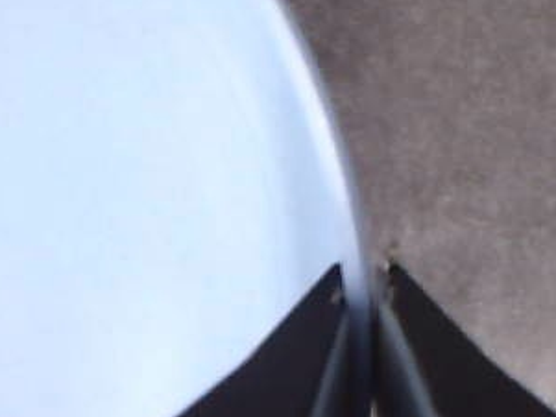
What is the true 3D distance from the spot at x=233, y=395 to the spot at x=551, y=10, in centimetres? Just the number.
17.3
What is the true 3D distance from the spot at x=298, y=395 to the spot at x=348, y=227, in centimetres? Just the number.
3.6
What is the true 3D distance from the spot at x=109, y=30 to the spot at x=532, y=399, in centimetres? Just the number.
11.1
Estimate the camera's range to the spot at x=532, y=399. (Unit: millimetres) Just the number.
90
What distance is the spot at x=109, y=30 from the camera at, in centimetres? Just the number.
16.5
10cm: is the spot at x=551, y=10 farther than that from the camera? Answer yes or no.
yes
